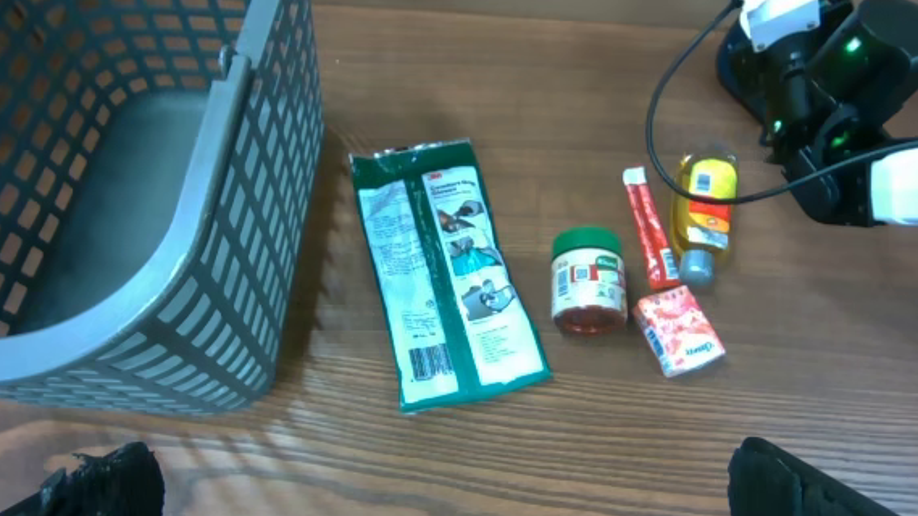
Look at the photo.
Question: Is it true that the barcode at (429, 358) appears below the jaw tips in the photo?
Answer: No.

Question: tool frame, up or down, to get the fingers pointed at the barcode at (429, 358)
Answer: Down.

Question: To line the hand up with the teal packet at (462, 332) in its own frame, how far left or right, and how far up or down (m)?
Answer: 0.004 m to the right; 0.181 m down.

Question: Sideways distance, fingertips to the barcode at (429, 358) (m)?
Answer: 0.026 m to the left.

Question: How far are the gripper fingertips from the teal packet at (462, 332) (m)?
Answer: 0.392 m.

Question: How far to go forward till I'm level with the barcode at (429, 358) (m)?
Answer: 0.326 m.

